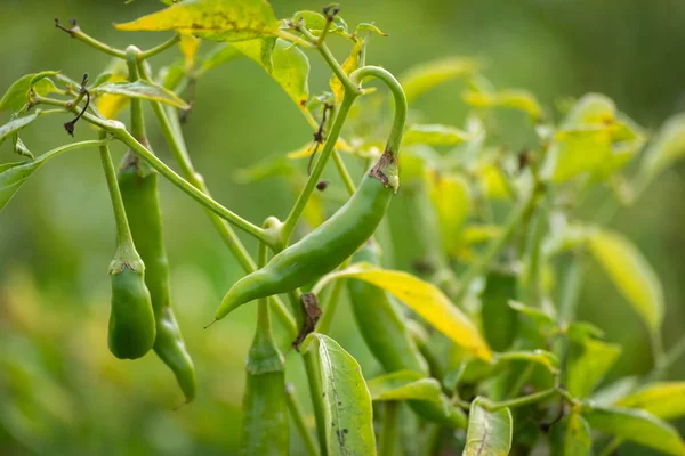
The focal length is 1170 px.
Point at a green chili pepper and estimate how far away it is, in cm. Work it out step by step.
Pixel: (155, 267)
Opposite edges: (130, 153), (187, 401)
Size in the image = sqrt((187 - 130)**2 + (401 - 153)**2) = 254 px
True size ~ 7.7 cm
Depth = focal length * true size / size in the image = 1170 * 7.7 / 254 = 35.5 cm
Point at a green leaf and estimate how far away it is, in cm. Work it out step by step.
Pixel: (421, 304)
Opposite edges: (351, 266), (490, 350)
Size in the image = sqrt((490 - 351)**2 + (350 - 266)**2) = 162 px
True size ~ 5.1 cm
Depth = focal length * true size / size in the image = 1170 * 5.1 / 162 = 36.8 cm
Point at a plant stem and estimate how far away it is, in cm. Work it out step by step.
Pixel: (198, 182)
Opposite edges: (138, 66), (291, 338)
Size in the image = sqrt((291 - 138)**2 + (338 - 66)**2) = 312 px
True size ~ 9.4 cm
Depth = focal length * true size / size in the image = 1170 * 9.4 / 312 = 35.2 cm
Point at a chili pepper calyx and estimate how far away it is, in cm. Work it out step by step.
Pixel: (386, 170)
Opposite edges: (386, 147), (394, 192)
Size in the image = sqrt((394 - 386)**2 + (192 - 147)**2) = 46 px
True size ~ 1.2 cm
Depth = focal length * true size / size in the image = 1170 * 1.2 / 46 = 30.5 cm
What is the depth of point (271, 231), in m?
0.33
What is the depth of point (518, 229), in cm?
43.4
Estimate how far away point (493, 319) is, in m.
0.41
